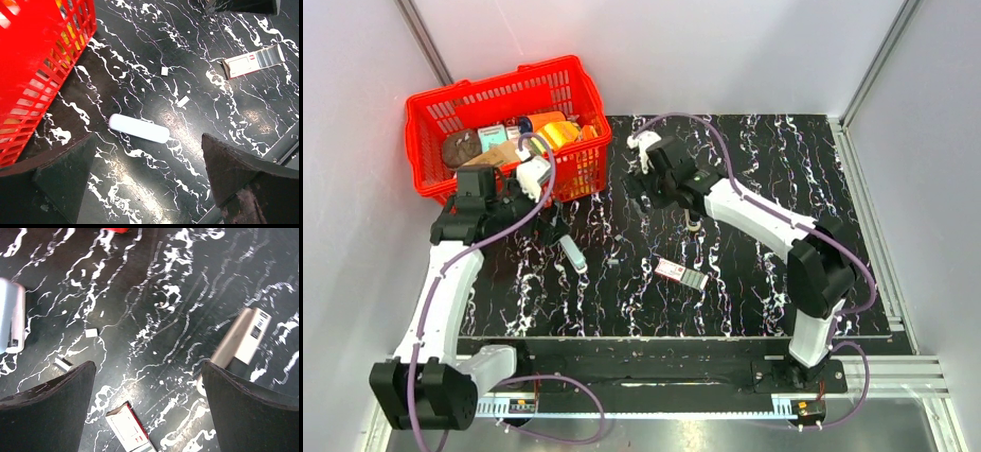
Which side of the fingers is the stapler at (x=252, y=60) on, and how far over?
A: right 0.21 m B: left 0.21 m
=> A
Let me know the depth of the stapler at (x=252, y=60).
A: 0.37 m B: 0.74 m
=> A
